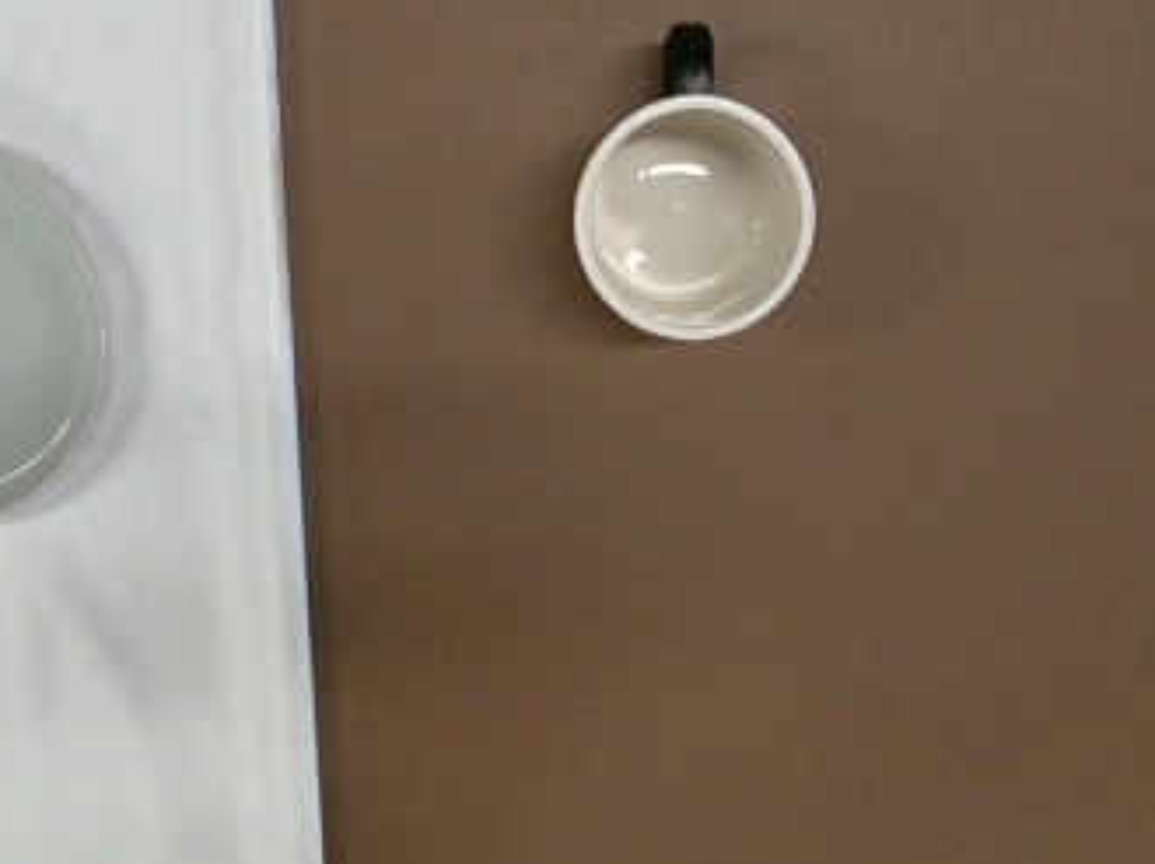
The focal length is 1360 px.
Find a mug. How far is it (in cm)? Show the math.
Position in the image: (694, 211)
Edge pixels: (630, 322), (758, 114)
Apparent span = sqrt((758 - 630)**2 + (322 - 114)**2) = 244 px
True span ~ 10.6 cm
Distance = focal length * true span / apparent span = 1360 * 10.6 / 244 = 59.1 cm
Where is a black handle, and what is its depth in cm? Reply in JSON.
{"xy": [684, 40], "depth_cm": 57.6}
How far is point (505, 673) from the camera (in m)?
0.66
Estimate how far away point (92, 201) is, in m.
0.62
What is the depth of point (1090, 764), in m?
0.66
